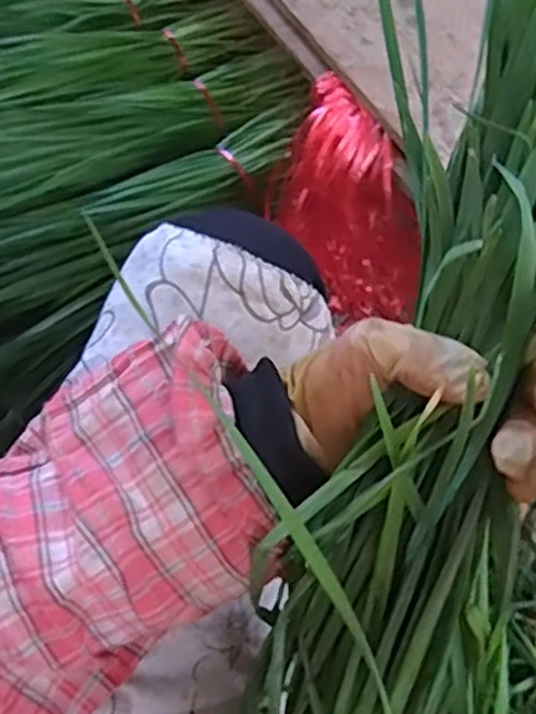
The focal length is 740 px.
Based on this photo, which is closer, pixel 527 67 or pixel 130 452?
pixel 527 67

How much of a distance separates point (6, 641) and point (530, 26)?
30.5cm

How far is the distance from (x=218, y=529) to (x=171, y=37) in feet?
1.947

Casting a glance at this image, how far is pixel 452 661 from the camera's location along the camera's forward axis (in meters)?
0.298

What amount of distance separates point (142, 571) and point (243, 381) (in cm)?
9.0

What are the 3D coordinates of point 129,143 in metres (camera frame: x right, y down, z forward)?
(-0.125, -0.196, 0.672)

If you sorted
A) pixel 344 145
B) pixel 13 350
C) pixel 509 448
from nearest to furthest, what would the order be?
1. pixel 509 448
2. pixel 344 145
3. pixel 13 350

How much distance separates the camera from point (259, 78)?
2.386ft

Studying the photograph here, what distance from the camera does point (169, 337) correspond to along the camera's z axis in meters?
0.335

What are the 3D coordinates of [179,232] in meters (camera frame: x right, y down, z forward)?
(-0.046, -0.066, 0.390)

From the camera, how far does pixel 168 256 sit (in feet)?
1.266

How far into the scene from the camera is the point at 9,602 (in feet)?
1.026

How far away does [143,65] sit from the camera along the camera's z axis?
2.381 feet

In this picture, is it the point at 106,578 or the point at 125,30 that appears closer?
the point at 106,578

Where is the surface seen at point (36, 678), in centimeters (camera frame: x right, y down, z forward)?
(-9.7, 13.5, 33.2)

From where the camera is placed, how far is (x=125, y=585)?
1.019ft

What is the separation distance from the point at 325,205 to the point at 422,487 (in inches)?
12.24

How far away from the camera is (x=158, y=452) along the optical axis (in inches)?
12.65

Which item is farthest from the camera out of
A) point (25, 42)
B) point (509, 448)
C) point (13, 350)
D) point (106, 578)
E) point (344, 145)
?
point (25, 42)

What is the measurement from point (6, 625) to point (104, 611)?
3.7 centimetres

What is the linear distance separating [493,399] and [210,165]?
0.470m

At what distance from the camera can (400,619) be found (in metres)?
0.296

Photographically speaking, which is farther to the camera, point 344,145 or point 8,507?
point 344,145
